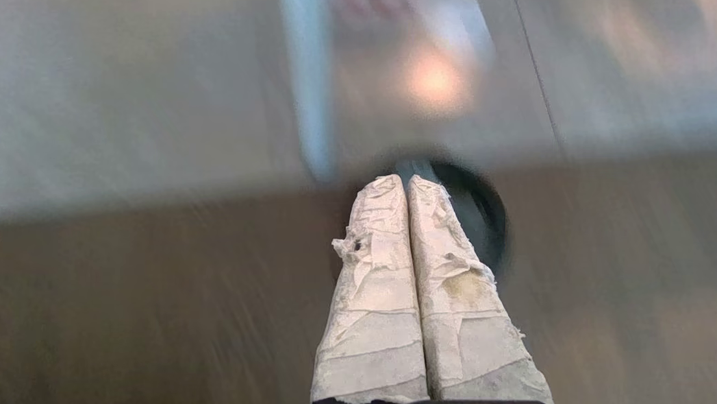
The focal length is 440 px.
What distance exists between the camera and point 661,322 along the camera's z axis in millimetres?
875

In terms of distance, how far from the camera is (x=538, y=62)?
41.43 inches

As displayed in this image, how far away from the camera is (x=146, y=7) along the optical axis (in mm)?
1009

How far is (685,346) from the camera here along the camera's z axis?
861 millimetres

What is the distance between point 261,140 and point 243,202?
13.9 cm

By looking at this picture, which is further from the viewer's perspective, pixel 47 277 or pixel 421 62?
pixel 421 62

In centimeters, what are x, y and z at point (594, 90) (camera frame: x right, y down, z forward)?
(56.4, -26.5, 105.0)

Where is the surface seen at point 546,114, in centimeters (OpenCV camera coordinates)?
(43.3, -20.0, 101.3)

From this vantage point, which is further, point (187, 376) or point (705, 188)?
point (705, 188)

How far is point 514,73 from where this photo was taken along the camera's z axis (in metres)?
1.036

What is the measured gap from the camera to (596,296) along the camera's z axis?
0.894m

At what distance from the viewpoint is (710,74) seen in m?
1.082

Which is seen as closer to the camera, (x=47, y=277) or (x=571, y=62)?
(x=47, y=277)

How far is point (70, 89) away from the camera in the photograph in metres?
0.938

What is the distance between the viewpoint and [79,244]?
0.846 meters

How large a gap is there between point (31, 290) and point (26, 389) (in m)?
0.174

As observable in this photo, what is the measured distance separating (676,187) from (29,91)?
1416mm

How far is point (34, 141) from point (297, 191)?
1.763 feet

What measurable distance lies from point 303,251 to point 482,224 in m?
0.390

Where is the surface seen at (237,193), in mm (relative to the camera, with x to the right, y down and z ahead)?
(-244, -17, 895)

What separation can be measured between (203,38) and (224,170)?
0.320m
